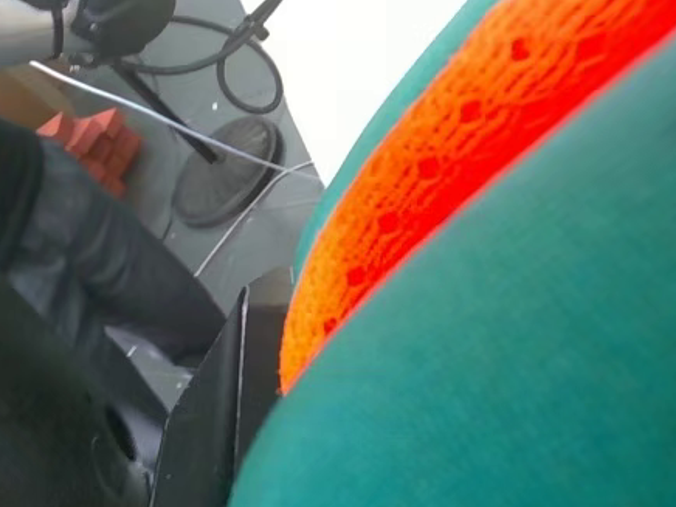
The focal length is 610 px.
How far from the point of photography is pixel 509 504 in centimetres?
4.9

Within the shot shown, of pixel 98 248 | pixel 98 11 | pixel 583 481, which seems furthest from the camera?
pixel 98 248

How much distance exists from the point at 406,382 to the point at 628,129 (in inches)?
1.05

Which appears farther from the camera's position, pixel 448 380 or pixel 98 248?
pixel 98 248

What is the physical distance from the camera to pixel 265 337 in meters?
0.07

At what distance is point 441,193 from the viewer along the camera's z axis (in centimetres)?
6.5

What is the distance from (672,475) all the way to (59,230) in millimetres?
747

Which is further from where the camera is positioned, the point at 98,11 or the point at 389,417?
the point at 98,11

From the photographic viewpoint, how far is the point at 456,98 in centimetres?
6.5

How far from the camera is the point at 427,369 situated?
5.1 cm

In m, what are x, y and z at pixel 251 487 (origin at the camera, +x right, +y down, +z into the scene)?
(-0.008, 0.023, 0.059)

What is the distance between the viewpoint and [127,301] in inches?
30.63

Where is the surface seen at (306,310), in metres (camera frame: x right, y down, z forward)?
(-0.004, 0.007, 0.069)

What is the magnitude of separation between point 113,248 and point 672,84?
0.76 meters

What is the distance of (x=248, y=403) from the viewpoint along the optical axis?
7.0 centimetres

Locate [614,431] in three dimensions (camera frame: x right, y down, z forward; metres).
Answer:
(0.021, 0.013, 0.048)

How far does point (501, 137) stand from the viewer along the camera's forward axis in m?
0.06

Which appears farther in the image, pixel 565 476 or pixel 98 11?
pixel 98 11

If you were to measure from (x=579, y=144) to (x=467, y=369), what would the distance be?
0.02 meters

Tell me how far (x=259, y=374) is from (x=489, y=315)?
3.2cm

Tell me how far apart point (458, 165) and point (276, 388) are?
1.27 inches

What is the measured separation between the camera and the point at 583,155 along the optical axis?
0.05m

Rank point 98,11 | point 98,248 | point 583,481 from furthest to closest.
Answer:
point 98,248 → point 98,11 → point 583,481
